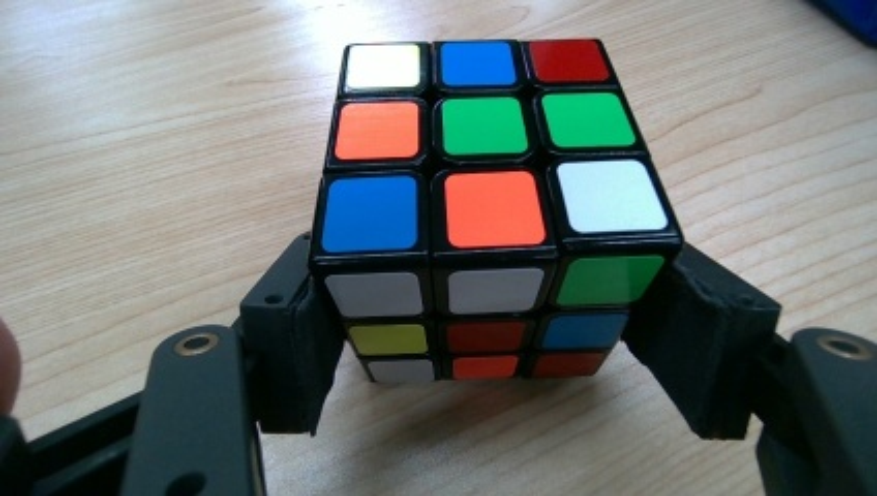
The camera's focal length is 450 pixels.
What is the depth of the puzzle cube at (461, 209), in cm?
6.9
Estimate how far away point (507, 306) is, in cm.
7.4
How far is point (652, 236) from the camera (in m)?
0.065
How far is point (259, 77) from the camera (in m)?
0.188
